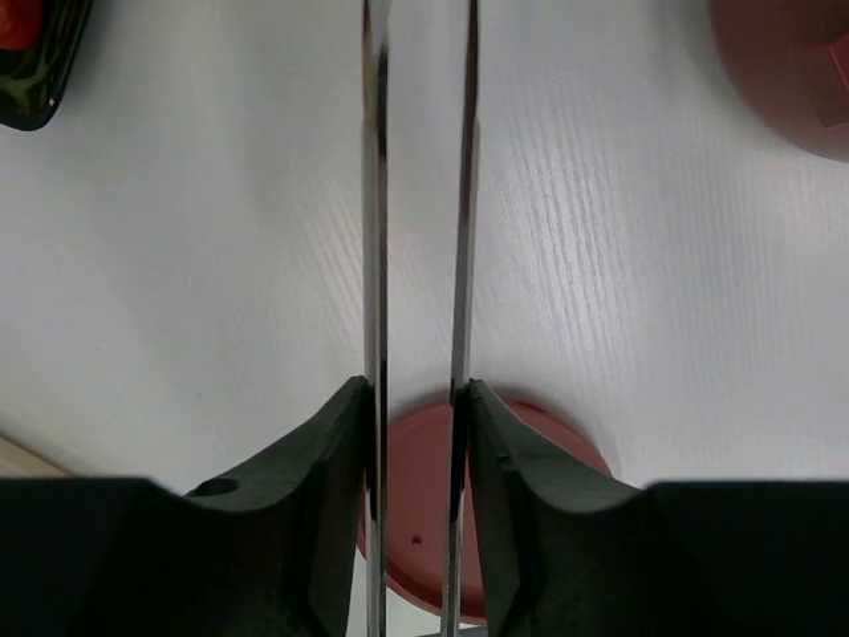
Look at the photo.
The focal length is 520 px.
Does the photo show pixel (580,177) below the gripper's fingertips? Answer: No.
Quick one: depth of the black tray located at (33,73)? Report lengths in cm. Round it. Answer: About 20 cm.
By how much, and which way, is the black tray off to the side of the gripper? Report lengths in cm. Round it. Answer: Left 16 cm.
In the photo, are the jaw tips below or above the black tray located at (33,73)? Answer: Below.
